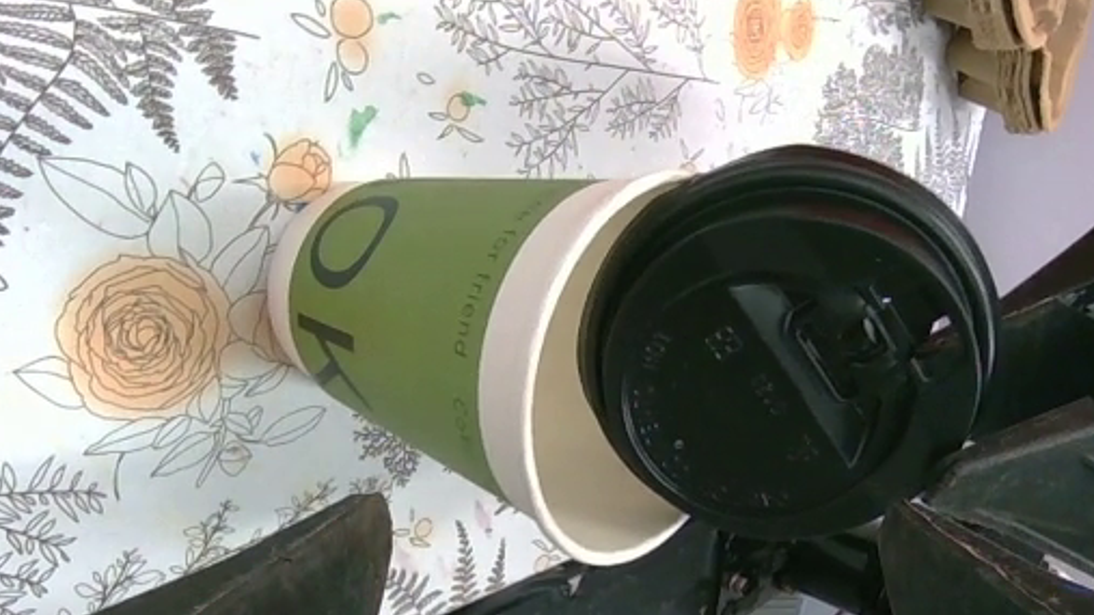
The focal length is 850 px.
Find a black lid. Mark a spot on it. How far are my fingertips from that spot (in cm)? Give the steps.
Where the fingertips would meet: pixel (635, 518), depth ≈ 14.9 cm
Black lid: pixel (762, 380), depth ≈ 17.5 cm
Ahead = object depth - fingertip depth = 17.5 - 14.9 = 2.6 cm
Right of the fingertips ≈ 2.6 cm
Down from the fingertips ≈ -2.5 cm
Distance = √(ahead² + right² + down²) = √(2.6² + 2.6² + (-2.5)²) = 4.4 cm
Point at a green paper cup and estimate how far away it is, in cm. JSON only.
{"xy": [428, 298], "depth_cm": 17.3}
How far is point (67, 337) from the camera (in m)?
0.189
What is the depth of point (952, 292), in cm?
16.4
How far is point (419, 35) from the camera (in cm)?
24.1
